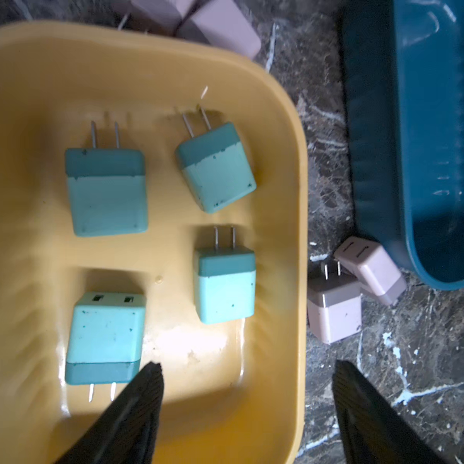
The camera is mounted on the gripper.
For the slowest grab of the blue cube plug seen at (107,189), should the gripper parked at the right or left edge of the picture be used? Answer in JSON.
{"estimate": "right"}

To get the blue cube plug out of the picture by the longest sideways route, do I slide it right or left? Answer in JSON.
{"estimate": "right"}

